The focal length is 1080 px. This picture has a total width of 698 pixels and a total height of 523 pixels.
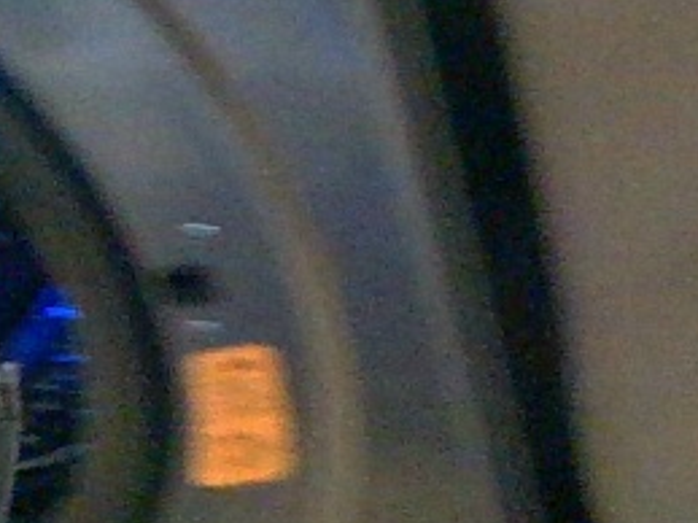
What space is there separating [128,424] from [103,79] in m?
0.14

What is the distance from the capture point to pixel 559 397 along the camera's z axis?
0.38 metres

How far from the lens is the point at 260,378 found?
1.207 ft

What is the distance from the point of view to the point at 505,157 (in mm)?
335

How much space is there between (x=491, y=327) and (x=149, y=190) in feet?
0.40

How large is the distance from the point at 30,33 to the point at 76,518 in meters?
0.21

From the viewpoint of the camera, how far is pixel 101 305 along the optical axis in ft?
1.22

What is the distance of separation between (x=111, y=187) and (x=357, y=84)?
8.9 cm

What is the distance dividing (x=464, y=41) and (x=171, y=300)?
0.421ft

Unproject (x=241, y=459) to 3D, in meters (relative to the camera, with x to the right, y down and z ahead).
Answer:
(-0.039, 0.070, 0.391)

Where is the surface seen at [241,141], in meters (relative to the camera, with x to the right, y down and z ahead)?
(-0.032, -0.036, 0.316)

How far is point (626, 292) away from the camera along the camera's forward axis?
1.144ft

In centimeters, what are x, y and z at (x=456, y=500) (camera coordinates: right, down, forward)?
(3.6, 8.1, 38.0)

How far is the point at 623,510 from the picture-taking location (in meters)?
0.40

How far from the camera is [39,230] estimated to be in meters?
0.36

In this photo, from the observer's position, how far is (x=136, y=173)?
1.083ft

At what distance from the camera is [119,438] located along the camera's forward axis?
40.3cm

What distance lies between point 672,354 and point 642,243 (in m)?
0.04
